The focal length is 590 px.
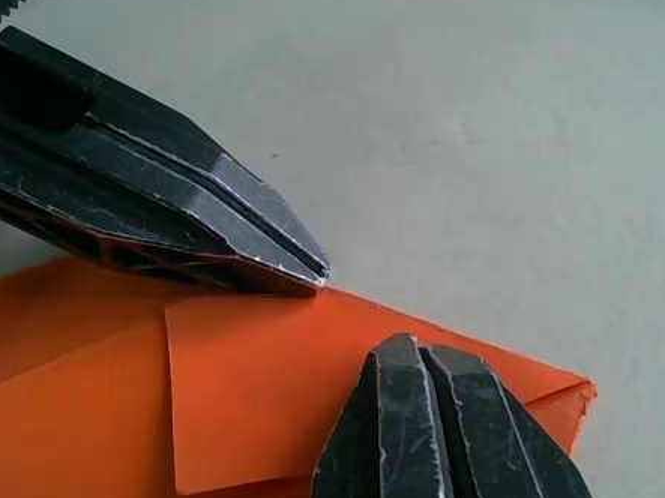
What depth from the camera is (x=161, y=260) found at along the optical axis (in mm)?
113

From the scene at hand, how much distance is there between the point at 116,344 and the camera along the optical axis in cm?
11.9

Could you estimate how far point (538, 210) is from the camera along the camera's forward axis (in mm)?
124

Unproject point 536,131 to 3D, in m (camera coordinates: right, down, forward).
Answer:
(0.048, -0.028, 0.138)

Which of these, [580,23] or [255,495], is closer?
[255,495]

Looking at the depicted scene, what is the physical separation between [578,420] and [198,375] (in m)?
0.07

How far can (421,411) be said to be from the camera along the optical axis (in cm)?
7.0

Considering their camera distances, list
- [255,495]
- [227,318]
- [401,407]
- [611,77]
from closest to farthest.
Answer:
1. [401,407]
2. [255,495]
3. [227,318]
4. [611,77]

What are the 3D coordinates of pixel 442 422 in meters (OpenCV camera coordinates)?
(0.014, 0.022, 0.071)

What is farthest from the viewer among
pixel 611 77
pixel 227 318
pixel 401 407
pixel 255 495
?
pixel 611 77

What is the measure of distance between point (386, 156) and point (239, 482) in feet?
0.27

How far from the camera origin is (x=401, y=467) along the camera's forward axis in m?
0.06

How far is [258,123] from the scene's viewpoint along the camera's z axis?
160 millimetres

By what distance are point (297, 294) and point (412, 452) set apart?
0.06 meters

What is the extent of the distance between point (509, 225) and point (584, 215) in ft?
0.05

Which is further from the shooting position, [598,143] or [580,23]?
[580,23]

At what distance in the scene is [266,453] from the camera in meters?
0.10

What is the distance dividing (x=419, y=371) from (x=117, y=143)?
70 mm

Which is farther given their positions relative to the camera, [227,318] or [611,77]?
[611,77]

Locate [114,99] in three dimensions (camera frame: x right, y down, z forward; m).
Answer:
(-0.040, -0.028, 0.115)

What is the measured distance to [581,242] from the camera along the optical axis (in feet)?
0.39

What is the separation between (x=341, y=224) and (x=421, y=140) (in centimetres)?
3.1

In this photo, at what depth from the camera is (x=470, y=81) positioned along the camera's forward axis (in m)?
0.15
